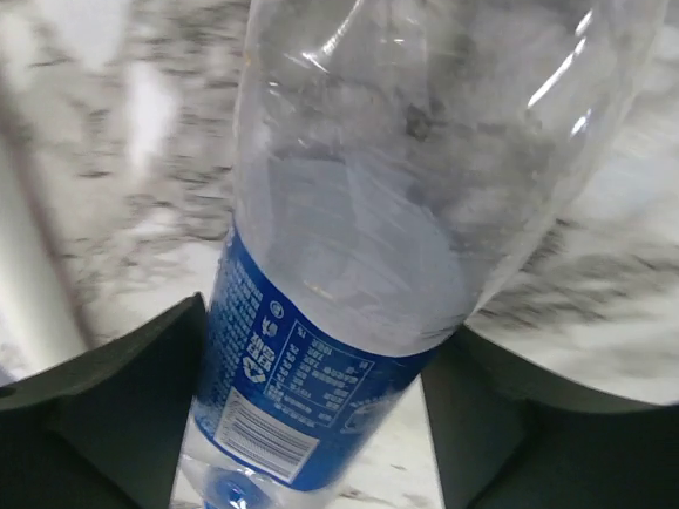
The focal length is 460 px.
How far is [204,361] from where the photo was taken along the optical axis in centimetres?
12.7

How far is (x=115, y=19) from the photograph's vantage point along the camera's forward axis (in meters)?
0.13

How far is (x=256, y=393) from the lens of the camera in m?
0.11

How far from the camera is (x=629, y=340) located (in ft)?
0.44

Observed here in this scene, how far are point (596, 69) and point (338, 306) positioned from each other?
0.250 feet

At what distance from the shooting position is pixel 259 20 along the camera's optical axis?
116mm

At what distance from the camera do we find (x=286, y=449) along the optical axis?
11.7 centimetres

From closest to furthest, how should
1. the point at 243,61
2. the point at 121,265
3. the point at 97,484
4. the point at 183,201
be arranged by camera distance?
the point at 97,484 < the point at 243,61 < the point at 183,201 < the point at 121,265

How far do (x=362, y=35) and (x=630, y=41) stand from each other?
0.189 ft

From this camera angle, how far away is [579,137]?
0.11 meters

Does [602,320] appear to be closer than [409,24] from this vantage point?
No

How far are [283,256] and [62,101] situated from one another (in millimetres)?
110

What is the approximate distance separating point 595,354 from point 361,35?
4.54 inches

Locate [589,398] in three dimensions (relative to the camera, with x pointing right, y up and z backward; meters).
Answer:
(0.039, -0.022, -0.072)

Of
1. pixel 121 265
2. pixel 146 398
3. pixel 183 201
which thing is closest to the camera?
pixel 146 398

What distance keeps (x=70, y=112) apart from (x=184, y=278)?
72mm

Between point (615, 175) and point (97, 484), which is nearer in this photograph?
point (97, 484)

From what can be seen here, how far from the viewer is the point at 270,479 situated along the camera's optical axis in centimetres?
12.6

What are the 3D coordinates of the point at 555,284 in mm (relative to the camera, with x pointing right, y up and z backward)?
(62, -9, -132)

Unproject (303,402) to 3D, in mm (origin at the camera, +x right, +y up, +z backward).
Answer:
(-9, -35, -108)

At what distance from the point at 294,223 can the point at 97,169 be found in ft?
0.34

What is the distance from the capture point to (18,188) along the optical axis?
175 mm

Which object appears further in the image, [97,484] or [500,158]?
[500,158]
